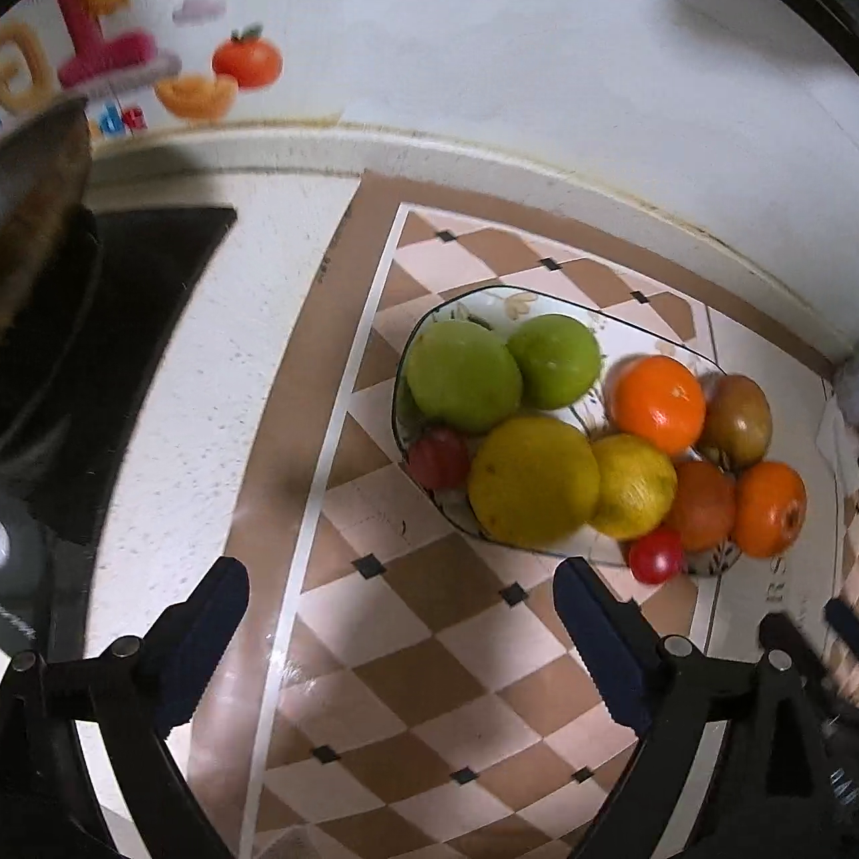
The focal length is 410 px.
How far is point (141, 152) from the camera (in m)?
0.27
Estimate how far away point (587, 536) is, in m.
0.21
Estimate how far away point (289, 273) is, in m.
0.27
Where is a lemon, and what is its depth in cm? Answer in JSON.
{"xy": [534, 477], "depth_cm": 16.2}
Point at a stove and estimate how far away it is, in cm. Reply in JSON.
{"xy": [119, 275], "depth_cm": 25.6}
